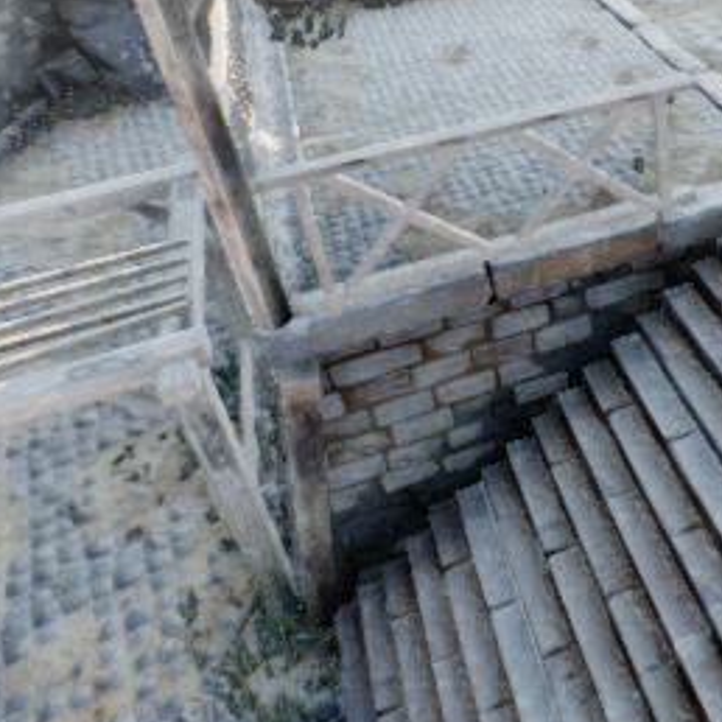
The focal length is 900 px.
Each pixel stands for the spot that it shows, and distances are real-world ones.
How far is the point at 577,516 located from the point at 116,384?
3454 mm

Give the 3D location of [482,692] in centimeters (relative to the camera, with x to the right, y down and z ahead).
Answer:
(93, 226, 689)

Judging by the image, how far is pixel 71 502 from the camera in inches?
412

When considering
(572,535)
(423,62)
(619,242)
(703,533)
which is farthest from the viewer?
(423,62)

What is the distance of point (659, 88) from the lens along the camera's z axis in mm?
5659

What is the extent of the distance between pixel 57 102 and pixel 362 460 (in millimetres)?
14279

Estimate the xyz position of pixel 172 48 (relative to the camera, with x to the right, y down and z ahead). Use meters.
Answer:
(-1.05, -1.78, 5.18)

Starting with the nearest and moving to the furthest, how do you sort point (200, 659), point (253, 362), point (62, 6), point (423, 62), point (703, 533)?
point (703, 533) → point (200, 659) → point (423, 62) → point (253, 362) → point (62, 6)

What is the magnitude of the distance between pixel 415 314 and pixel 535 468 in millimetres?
1799

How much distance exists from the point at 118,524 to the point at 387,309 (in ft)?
16.2

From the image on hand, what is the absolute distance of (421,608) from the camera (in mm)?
7737

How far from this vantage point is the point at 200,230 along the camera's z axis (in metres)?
8.49

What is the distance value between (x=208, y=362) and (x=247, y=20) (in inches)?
237

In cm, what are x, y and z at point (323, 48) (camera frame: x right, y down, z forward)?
(-45, -366, 1037)

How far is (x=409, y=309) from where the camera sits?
21.5 feet

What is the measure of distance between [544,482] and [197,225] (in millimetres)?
3806

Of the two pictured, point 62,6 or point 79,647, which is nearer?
point 79,647

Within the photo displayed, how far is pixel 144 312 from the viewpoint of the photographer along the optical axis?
761cm

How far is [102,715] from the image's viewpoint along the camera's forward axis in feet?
29.0

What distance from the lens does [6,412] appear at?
712cm

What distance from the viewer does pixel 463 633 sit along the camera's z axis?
23.8 ft

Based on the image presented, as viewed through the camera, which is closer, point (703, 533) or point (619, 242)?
point (703, 533)

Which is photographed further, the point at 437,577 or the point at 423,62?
the point at 423,62
